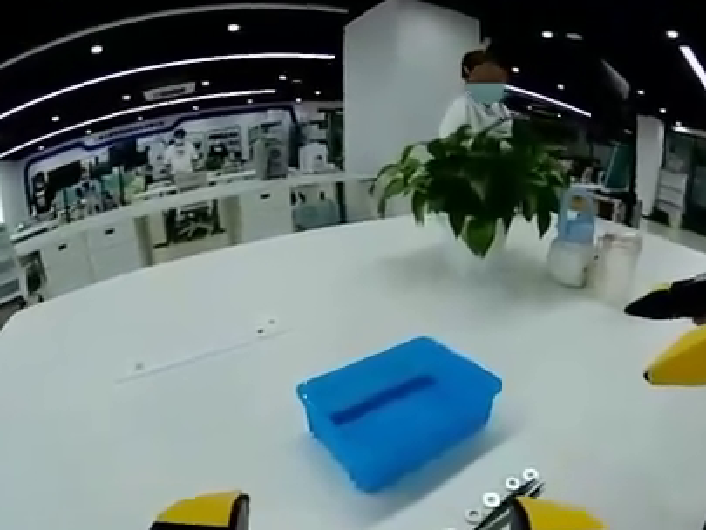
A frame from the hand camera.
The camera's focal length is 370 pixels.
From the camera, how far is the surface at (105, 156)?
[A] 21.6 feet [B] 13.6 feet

[B]

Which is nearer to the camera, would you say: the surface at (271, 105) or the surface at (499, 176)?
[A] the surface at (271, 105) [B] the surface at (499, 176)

[B]

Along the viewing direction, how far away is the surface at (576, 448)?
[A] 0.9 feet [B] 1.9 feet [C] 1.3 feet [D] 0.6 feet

[A]

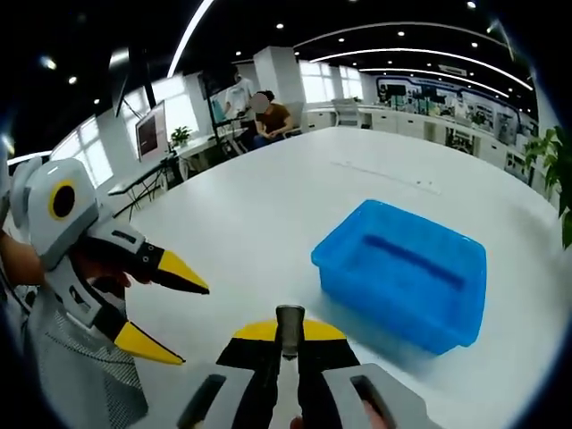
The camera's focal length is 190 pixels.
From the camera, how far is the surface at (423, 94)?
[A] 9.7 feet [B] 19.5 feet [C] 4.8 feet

[A]

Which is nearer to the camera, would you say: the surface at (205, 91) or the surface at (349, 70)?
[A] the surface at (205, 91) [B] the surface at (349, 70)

[A]

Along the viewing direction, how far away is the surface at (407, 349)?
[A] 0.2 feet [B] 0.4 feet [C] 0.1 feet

[B]

